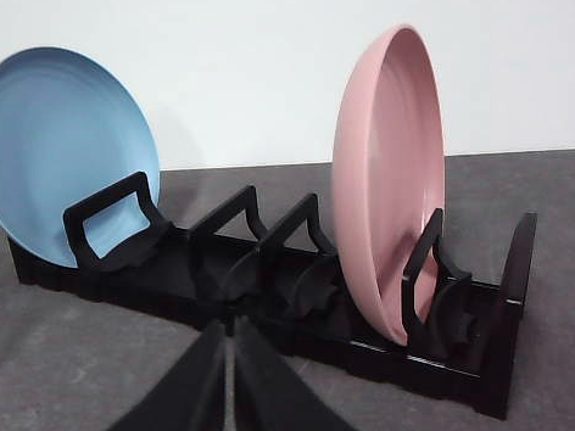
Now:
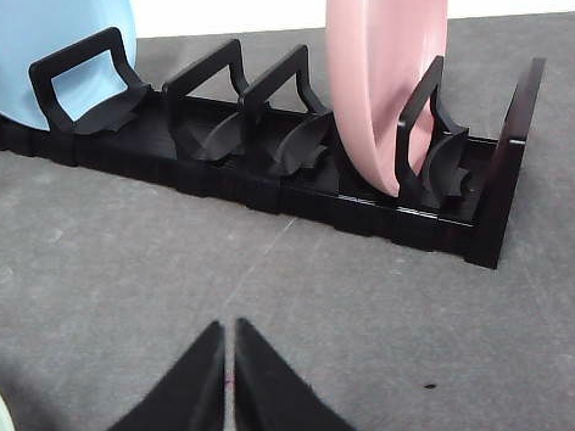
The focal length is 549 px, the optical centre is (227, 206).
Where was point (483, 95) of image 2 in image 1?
[484, 234]
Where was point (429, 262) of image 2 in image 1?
[440, 411]
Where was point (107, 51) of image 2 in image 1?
[133, 193]
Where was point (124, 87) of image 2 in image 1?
[148, 223]
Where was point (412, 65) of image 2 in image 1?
[414, 213]
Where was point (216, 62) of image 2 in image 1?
[233, 208]
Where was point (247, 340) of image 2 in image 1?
on the gripper
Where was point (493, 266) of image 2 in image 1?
[502, 416]
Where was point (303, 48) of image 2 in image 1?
[313, 196]
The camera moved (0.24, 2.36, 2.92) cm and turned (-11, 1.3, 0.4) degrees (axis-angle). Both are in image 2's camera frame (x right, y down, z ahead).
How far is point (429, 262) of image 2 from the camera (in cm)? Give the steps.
In image 1: (440, 411)
Lens distortion: small
Without the rotation = (440, 411) rotated by (11, -1.3, -0.4) degrees = (417, 295)
Shift in y = 295 - 262 = 33 px
Pixels from centre = 295 - 206 = 89 px
Depth = (focal length * move down - pixels from centre * move ahead) / shift = (549 * 2.36 - 89 * 2.92) / 33 = (1295.64 - 259.88) / 33 = 1035.76 / 33 = 31.4 cm
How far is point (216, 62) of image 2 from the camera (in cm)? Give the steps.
In image 1: (233, 208)
Lens distortion: small
Without the rotation = (233, 208) rotated by (11, -1.3, -0.4) degrees = (220, 101)
Shift in y = 101 - 62 = 39 px
Pixels from centre = 101 - 206 = -105 px
Depth = (focal length * move down - pixels from centre * move ahead) / shift = (549 * 2.36 - (-105) * 2.92) / 39 = (1295.64 - (-306.6)) / 39 = 1602.24 / 39 = 41.1 cm
